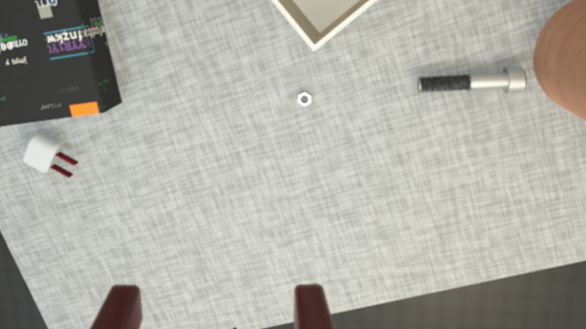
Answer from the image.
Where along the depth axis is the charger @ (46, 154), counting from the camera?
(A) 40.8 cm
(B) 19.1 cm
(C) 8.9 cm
(A)
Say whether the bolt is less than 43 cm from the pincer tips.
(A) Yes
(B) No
(A)
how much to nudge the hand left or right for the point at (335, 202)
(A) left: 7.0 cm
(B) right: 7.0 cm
(B)
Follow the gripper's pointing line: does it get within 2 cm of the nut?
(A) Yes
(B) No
(B)
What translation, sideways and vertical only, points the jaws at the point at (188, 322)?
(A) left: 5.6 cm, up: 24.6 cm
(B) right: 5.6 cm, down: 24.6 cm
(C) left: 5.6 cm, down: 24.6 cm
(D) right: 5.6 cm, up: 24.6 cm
(C)
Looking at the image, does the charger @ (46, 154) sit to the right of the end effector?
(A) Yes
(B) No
(B)
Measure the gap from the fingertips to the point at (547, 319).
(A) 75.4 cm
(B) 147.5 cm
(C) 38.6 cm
(C)
